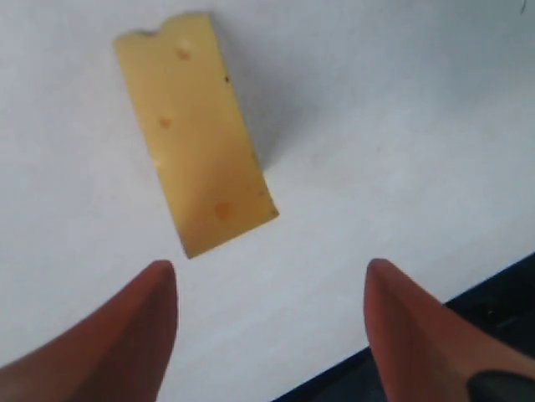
Query: Hey, how wide's the yellow-orange cheese seen at 193,133?
Result: About 0.030 m.
Query: Give me the range from the camera to the yellow-orange cheese seen at 193,133.
Result: I'd say 0.125 m.
Query: What's your best estimate of how long the yellow-orange cheese seen at 193,133 is?
Result: around 0.069 m
